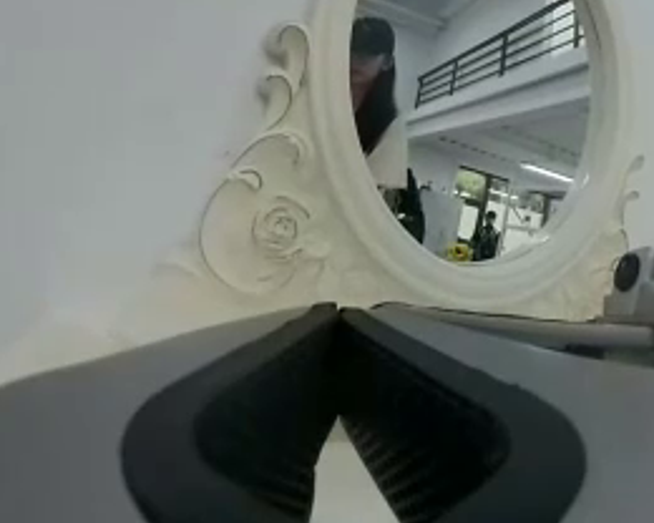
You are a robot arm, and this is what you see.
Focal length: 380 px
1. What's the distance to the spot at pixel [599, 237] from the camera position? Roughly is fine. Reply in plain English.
The distance from the camera to the spot at pixel [599, 237] is 53 cm.
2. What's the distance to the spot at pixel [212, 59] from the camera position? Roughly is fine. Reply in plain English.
The distance from the camera to the spot at pixel [212, 59] is 40 cm.
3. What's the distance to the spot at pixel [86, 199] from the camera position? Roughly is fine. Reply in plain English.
The distance from the camera to the spot at pixel [86, 199] is 41 cm.
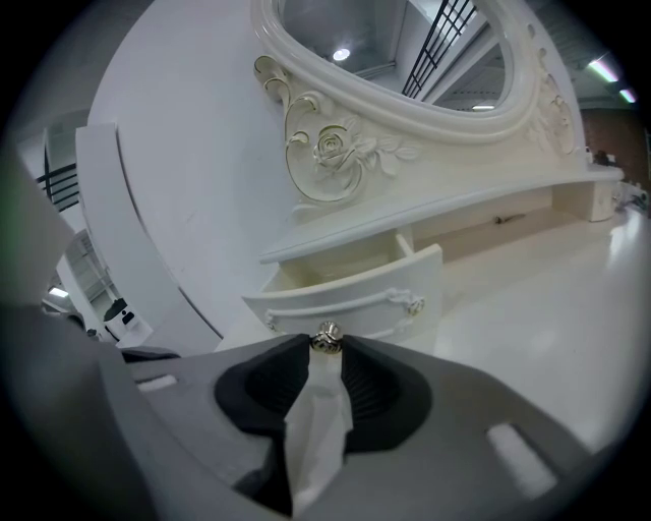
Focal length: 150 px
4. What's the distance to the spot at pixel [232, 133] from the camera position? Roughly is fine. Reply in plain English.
The distance from the camera to the spot at pixel [232, 133] is 25 cm.
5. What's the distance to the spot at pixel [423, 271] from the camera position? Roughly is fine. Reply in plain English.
The distance from the camera to the spot at pixel [423, 271] is 10 cm.
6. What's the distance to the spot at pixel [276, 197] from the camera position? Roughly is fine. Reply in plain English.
The distance from the camera to the spot at pixel [276, 197] is 31 cm.
